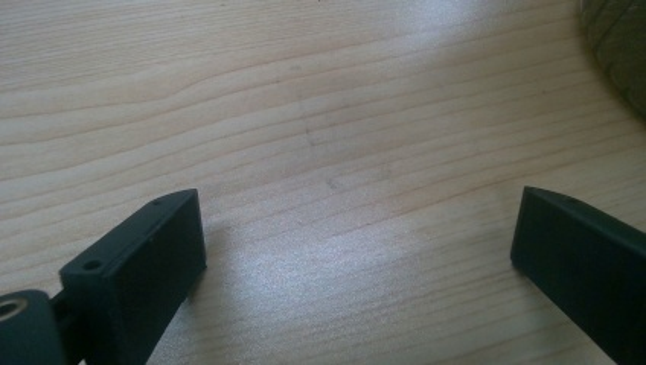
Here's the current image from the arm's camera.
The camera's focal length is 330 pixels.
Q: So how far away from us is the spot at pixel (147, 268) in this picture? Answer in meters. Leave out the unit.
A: 0.063
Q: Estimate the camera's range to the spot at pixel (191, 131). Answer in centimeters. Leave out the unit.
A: 11.9
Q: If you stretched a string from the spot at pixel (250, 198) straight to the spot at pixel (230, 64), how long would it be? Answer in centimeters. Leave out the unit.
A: 6.0
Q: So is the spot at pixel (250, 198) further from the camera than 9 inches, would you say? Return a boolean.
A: false
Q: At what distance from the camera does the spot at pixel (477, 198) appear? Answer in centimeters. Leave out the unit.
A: 10.7
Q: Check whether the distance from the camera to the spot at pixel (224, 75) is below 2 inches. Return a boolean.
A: false
